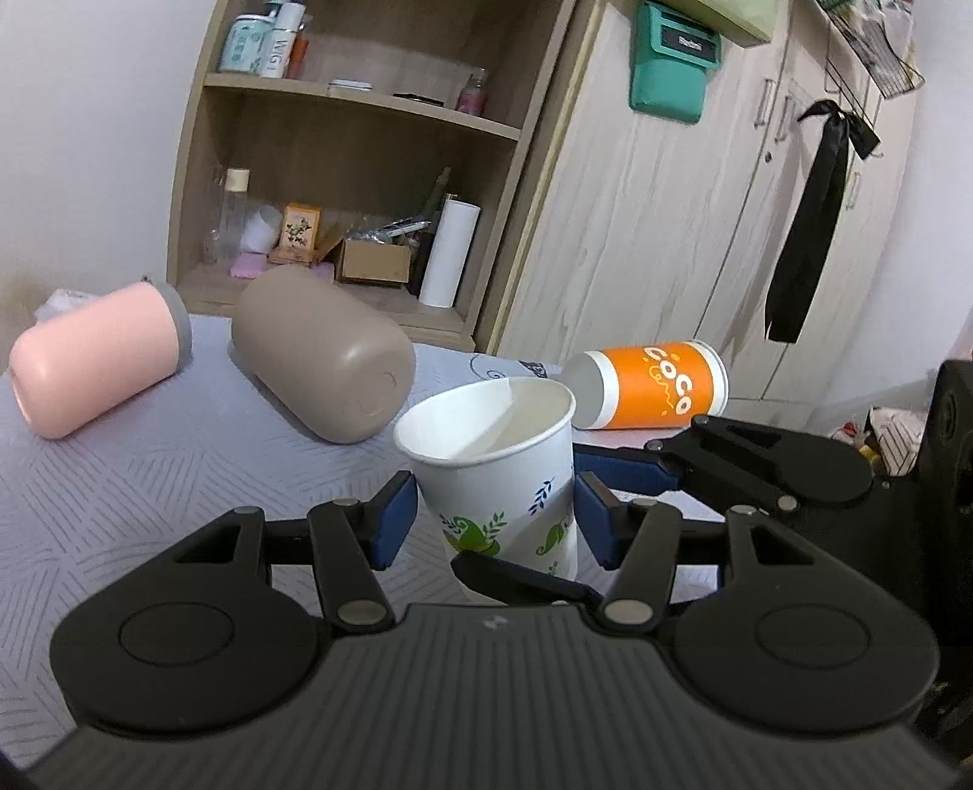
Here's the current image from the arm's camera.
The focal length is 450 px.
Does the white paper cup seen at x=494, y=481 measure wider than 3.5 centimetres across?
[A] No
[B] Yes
[B] Yes

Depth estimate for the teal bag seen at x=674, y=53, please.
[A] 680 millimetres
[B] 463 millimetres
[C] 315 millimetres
[B] 463 millimetres

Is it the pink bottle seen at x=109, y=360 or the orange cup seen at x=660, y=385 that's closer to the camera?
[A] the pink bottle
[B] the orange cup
[A] the pink bottle

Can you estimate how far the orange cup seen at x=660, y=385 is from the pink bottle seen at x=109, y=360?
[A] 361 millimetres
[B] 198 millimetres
[A] 361 millimetres

